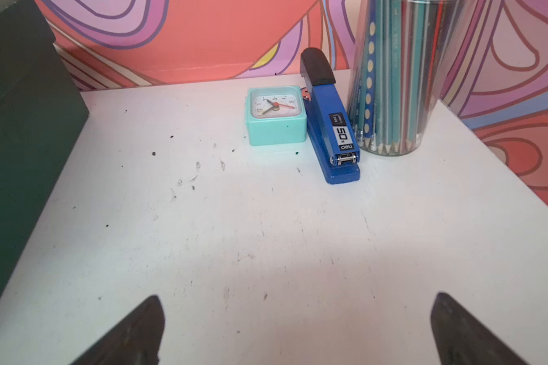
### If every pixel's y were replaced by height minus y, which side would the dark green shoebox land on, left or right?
left

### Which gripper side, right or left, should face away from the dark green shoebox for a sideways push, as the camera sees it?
right

